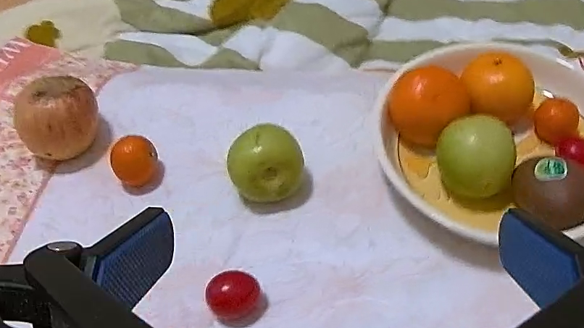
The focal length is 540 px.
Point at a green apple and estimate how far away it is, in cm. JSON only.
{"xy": [266, 161], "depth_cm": 35.0}
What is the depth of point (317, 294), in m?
0.317
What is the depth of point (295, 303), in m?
0.312
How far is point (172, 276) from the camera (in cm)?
32.6
